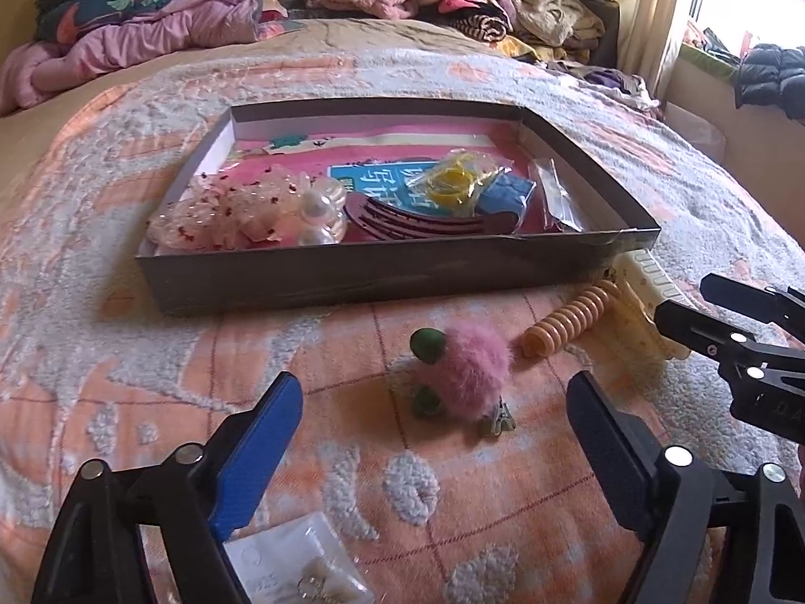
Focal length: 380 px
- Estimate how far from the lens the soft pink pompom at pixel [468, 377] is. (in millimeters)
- 131 millimeters
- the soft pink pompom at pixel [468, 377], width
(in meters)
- 0.026 meters
